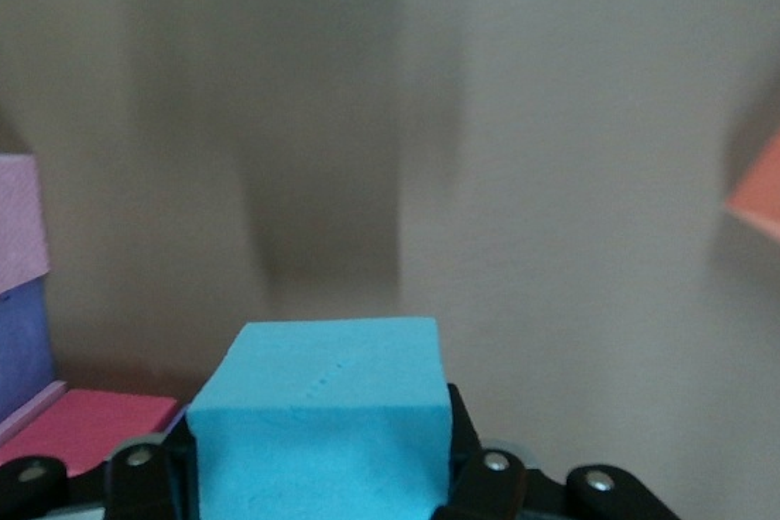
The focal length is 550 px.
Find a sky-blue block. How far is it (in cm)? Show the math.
Position in the image: (321, 421)
Endpoints: (195, 435), (450, 435)
Size in pixels = 450 - 195 = 255 px
Physical size ≈ 5.6 cm
Distance = focal length × physical size / size in pixels = 550 × 5.6 / 255 = 12.1 cm
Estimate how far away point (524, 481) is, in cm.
10.8
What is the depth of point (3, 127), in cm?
26.1
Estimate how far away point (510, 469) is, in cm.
11.1
